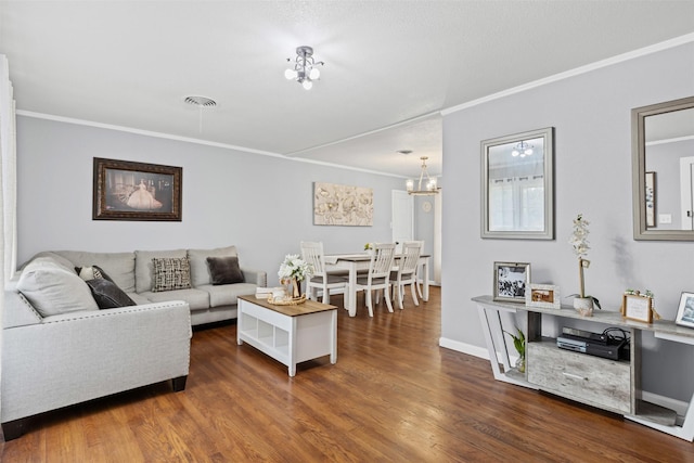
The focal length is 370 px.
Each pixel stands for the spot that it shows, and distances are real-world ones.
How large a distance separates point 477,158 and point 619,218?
1.24m

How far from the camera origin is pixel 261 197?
18.7 ft

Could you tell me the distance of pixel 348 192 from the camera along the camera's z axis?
6.90 metres

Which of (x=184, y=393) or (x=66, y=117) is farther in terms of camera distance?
(x=66, y=117)

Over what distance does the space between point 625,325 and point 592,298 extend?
276mm

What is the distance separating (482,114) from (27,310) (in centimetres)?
364

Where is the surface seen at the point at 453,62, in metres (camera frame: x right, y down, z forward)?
(0.77, -1.22, 2.66)

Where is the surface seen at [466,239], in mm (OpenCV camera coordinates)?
(1136, 72, 3484)

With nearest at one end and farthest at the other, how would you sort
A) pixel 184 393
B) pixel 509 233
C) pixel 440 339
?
pixel 184 393 → pixel 509 233 → pixel 440 339

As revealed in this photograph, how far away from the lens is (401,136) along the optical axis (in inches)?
186

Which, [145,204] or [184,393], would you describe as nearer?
[184,393]

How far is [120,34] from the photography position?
231cm

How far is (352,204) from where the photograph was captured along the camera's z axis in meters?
6.97

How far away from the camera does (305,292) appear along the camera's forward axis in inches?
226

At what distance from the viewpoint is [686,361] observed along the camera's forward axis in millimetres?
2289

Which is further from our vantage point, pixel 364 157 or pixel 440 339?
pixel 364 157

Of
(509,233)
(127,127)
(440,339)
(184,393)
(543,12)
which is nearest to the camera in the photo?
(543,12)

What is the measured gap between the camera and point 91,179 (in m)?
4.25

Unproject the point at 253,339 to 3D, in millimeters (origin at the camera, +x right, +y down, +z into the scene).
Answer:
(-878, 1015, 3439)

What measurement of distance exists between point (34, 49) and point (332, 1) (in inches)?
83.7

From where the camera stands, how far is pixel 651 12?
6.69 feet

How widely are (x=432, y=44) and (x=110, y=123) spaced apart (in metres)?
3.77

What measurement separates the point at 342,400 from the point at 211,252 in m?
3.08
